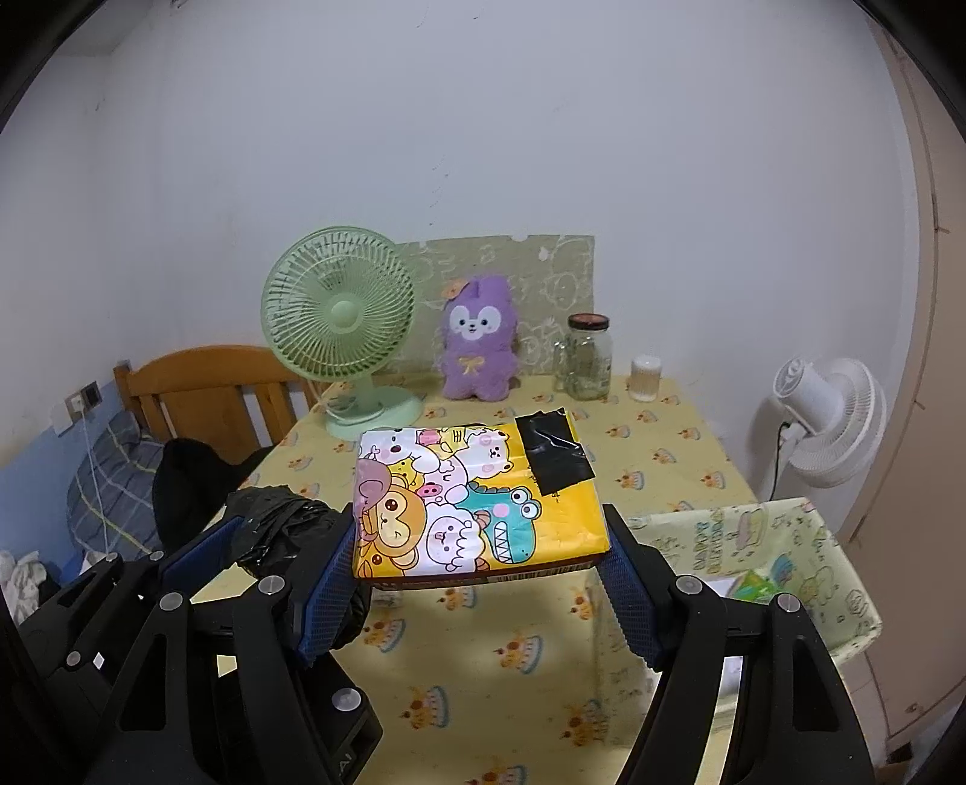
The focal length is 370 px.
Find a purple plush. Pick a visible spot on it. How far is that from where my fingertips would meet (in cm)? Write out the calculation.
Where the fingertips would meet: at (483, 516), depth: about 12.9 cm
Purple plush: at (477, 363), depth: about 62.4 cm
Ahead = object depth - fingertip depth = 62.4 - 12.9 = 49.5 cm
Right of the fingertips: about -0.5 cm
Down from the fingertips: about -12.1 cm
Distance = sqrt(ahead^2 + right^2 + down^2) = sqrt(49.5^2 + (-0.5)^2 + (-12.1)^2) = 51.0 cm
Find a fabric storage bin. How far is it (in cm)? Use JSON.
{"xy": [783, 541], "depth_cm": 23.5}
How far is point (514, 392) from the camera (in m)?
0.673
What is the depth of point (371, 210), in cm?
61.5
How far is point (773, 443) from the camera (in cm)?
74.3
